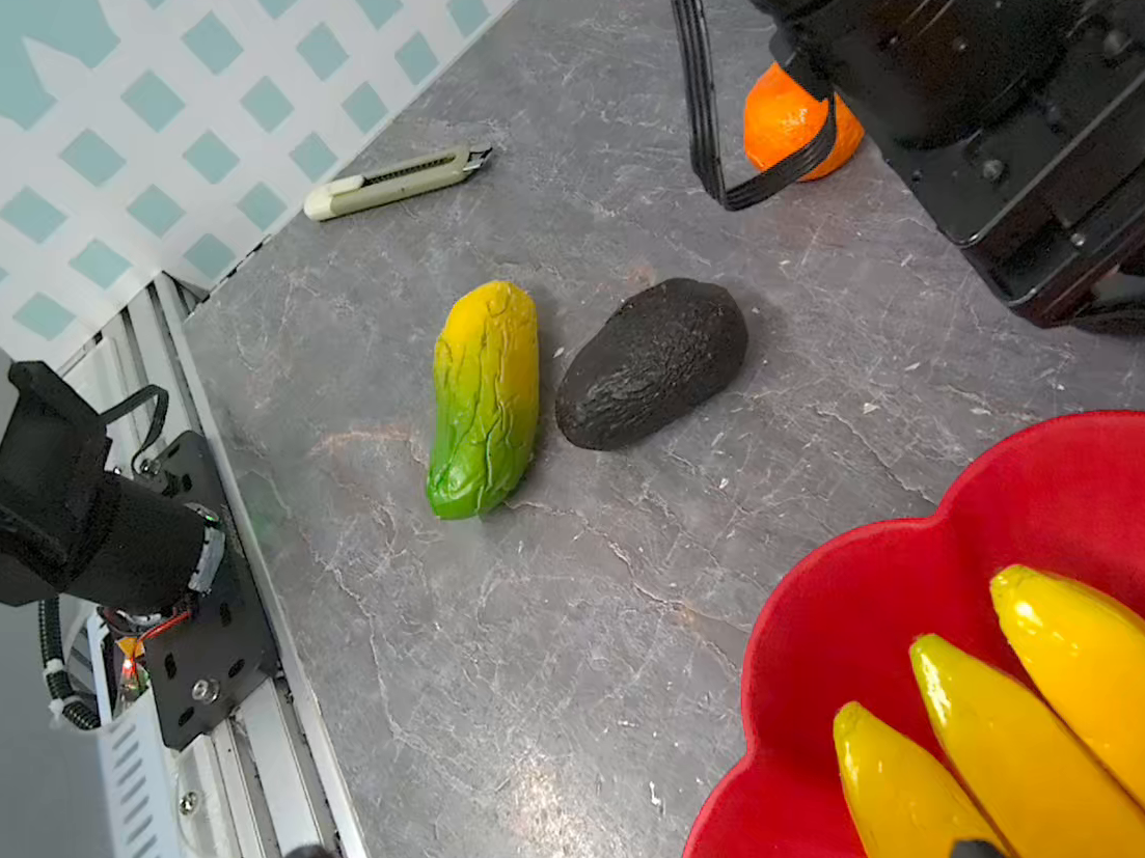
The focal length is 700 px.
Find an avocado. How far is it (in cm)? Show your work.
Location: (663, 357)
Edges: (556, 420), (737, 304)
Size in pixels = √((737 − 556)² + (420 − 304)²) = 215 px
Physical size ≈ 9.2 cm
Depth = focal length × physical size / size in pixels = 700 × 9.2 / 215 = 30.0 cm
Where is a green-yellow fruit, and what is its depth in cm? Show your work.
Location: (484, 357)
Edges: (479, 514), (491, 283)
Size in pixels = √((491 − 479)² + (514 − 283)²) = 231 px
Physical size ≈ 11.3 cm
Depth = focal length × physical size / size in pixels = 700 × 11.3 / 231 = 34.2 cm
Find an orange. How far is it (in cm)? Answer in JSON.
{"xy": [781, 111], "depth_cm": 33.1}
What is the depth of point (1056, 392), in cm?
26.8
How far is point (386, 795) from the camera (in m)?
0.310
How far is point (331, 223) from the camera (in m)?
0.523
